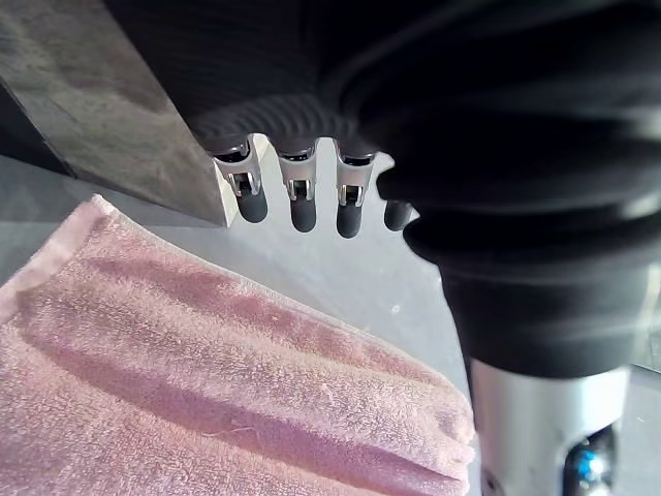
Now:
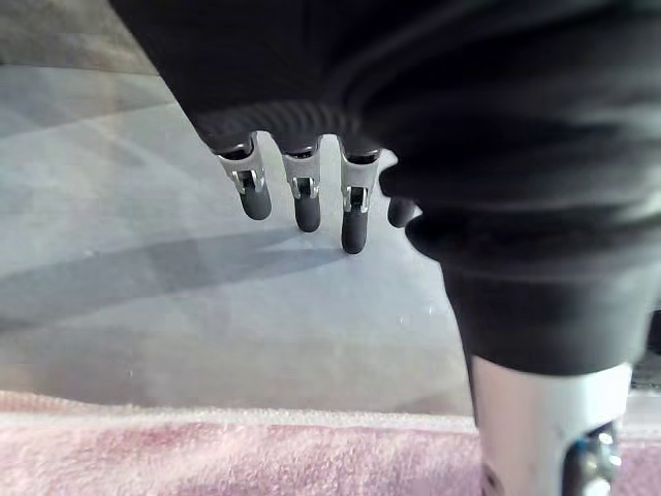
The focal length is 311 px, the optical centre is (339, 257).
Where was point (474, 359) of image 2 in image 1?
on the gripper
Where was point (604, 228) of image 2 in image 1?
on the gripper
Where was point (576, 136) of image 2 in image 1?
on the gripper
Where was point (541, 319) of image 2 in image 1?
on the gripper
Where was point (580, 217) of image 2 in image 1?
on the gripper
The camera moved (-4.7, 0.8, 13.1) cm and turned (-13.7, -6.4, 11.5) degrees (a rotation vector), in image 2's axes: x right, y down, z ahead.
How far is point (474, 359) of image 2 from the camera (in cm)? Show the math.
Match in image 1: it moves with the camera, so can't triangulate
Depth ≈ 6.5 cm
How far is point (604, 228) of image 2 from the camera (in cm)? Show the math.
Match in image 1: it moves with the camera, so can't triangulate
Depth ≈ 4.4 cm
